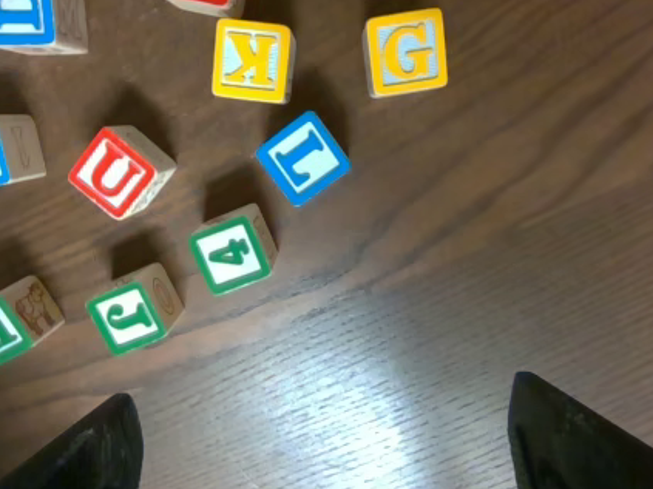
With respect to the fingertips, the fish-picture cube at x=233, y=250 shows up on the left side of the frame.
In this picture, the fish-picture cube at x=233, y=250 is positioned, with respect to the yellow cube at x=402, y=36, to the left.
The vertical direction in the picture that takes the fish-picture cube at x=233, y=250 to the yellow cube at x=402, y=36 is up.
